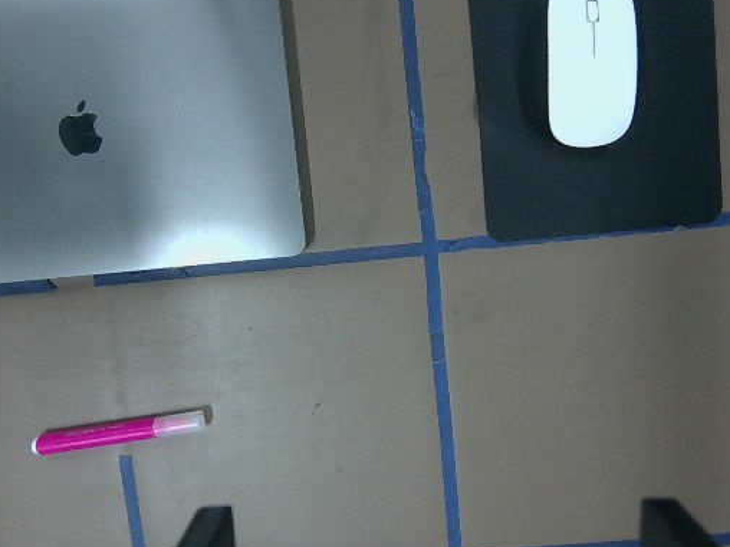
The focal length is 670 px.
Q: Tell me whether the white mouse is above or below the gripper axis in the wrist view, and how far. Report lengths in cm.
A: Up: 17.0 cm.
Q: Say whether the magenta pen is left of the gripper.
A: Yes.
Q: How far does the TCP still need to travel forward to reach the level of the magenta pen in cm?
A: 33.6 cm.
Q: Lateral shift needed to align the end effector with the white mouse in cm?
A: Right: 12.4 cm.
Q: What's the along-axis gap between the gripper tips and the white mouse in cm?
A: 30.0 cm.
